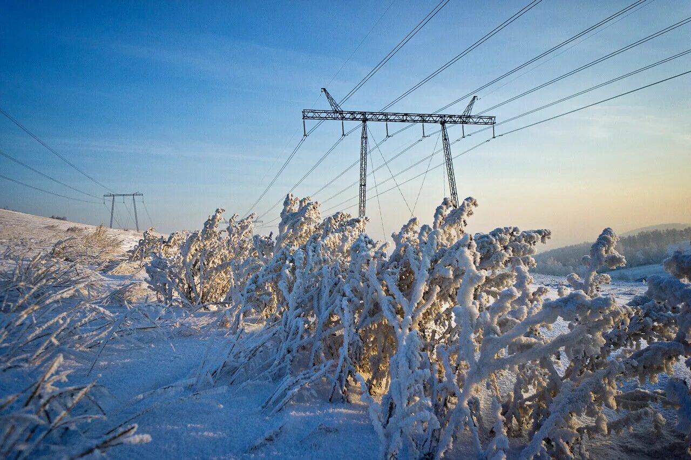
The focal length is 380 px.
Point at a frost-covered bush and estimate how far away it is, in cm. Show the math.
Pixel: (205, 262)
Edge pixels: (153, 289), (259, 237)
Size in the image = √((259 - 153)² + (289 - 237)²) = 118 px
True size ≈ 100.0 cm
Depth = focal length × true size / size in the image = 380 × 100.0 / 118 = 322.0 cm
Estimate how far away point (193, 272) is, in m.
3.264
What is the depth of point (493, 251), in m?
1.635
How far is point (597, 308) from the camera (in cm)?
119.6
